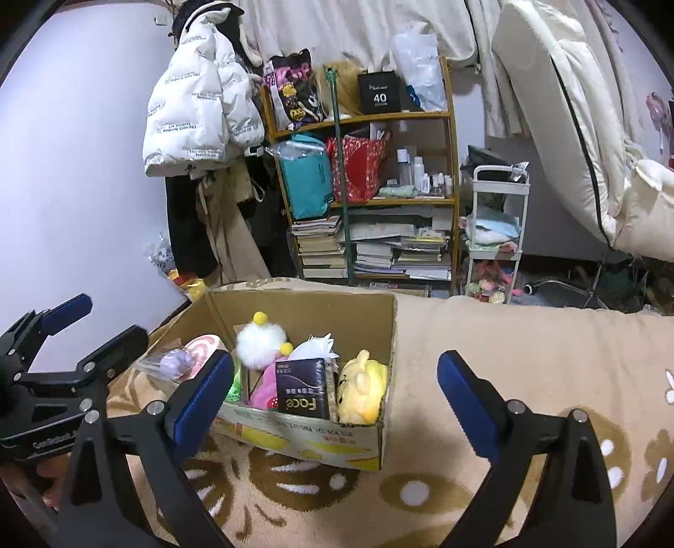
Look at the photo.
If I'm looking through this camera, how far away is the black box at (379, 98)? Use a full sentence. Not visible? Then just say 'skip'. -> From where the picture was taken, the black box at (379, 98) is about 73.8 cm away.
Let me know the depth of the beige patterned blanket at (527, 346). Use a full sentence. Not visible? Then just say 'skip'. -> By my estimate, the beige patterned blanket at (527, 346) is 28.4 cm from the camera.
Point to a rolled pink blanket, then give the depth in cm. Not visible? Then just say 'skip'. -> skip
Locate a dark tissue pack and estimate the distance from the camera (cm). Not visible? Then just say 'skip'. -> (304, 390), 18.9 cm
